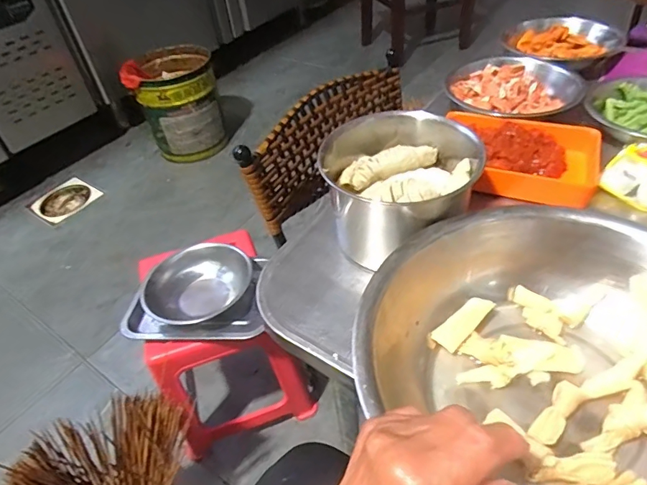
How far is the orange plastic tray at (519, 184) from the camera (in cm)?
55.5
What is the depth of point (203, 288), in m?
0.767
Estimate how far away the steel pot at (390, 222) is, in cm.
49.4
